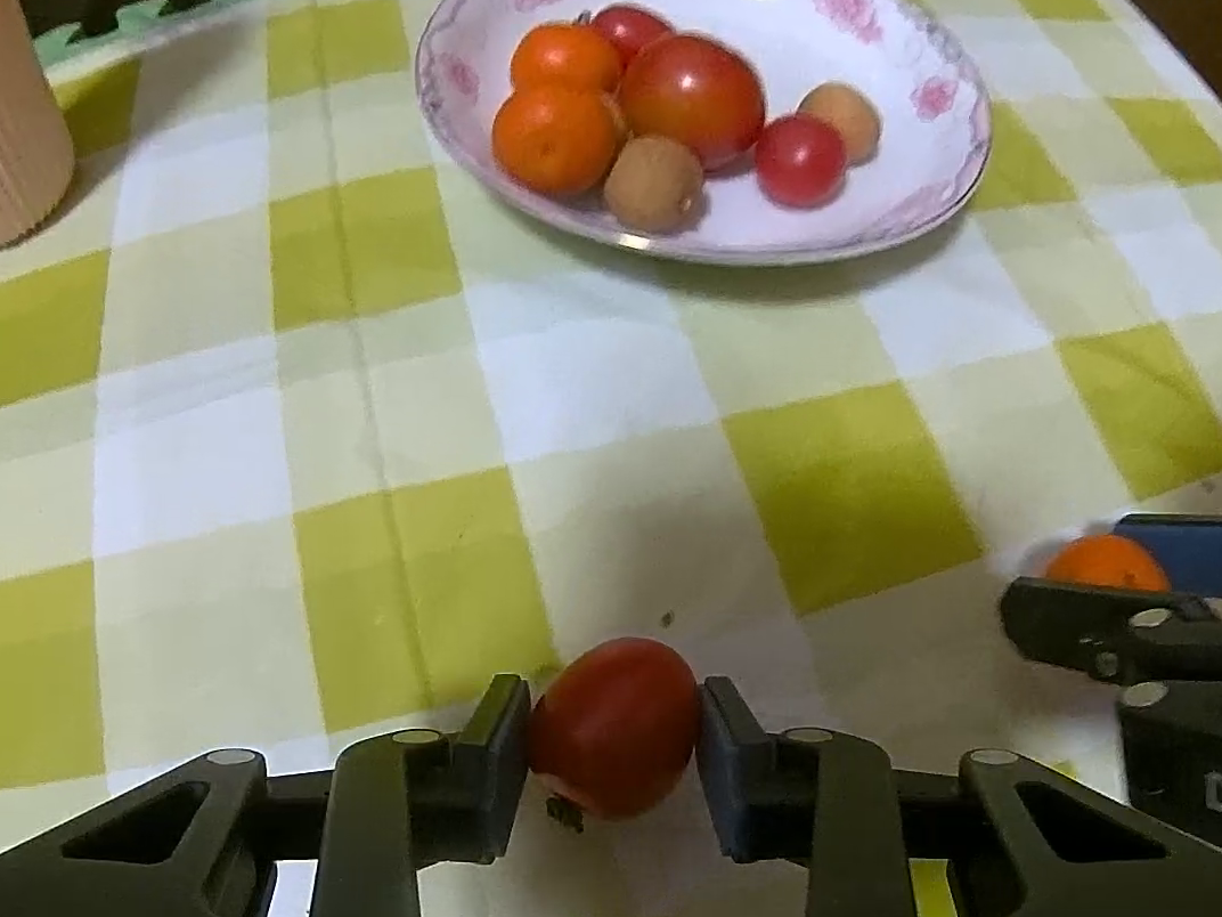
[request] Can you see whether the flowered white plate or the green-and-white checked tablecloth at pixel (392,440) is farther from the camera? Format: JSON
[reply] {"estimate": "flowered white plate"}
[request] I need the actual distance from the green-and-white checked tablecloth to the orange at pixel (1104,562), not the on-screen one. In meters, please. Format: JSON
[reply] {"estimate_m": 0.174}
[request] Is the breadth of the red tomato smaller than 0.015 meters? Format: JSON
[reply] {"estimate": false}
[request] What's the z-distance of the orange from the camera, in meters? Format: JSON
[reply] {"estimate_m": 0.167}
